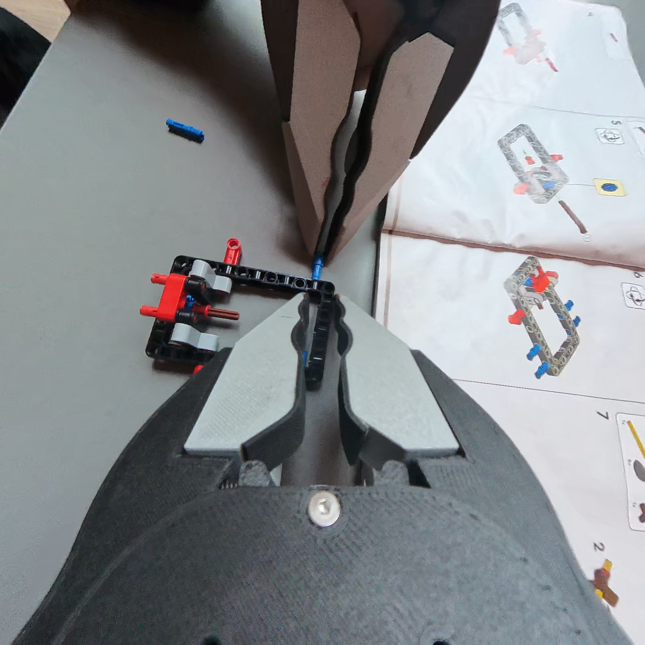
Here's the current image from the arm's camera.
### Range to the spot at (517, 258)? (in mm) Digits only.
166

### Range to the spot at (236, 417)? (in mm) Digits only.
71

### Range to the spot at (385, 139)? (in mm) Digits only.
122

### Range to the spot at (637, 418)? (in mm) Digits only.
146

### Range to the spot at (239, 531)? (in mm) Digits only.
47

